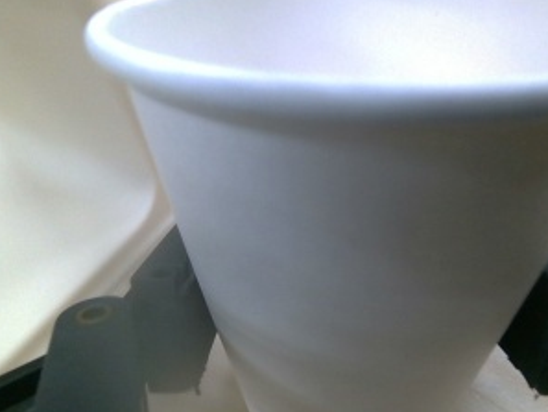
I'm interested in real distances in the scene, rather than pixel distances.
[INFO] measured distance the point at column 124, row 329 to the point at column 194, row 327: 0.6 in
[INFO] Euclidean distance the point at column 4, row 394 to the point at column 135, row 409: 1.0 in
[INFO] the point at column 194, row 327 depth (from camera): 3.0 in
[INFO] depth of the point at column 111, row 383: 2.1 in
[INFO] the point at column 124, row 329 depth from viewpoint: 2.5 in
[INFO] spatial distance the point at column 111, row 383 to the point at column 541, row 351: 2.8 in
